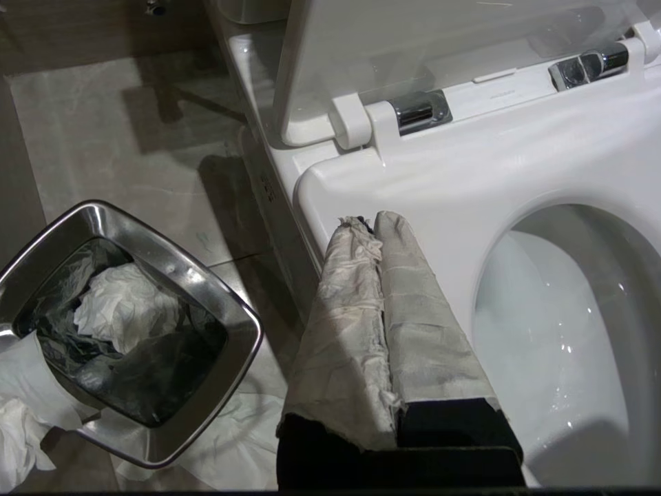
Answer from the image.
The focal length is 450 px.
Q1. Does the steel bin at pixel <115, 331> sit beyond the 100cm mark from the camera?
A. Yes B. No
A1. B.

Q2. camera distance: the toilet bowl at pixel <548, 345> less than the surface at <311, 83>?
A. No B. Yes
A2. A.

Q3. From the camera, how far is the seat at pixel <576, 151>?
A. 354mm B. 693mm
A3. A.

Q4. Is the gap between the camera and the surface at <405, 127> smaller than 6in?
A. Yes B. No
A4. B.

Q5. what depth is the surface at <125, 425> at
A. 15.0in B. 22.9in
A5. A.

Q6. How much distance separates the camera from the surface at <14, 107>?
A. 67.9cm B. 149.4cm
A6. A.

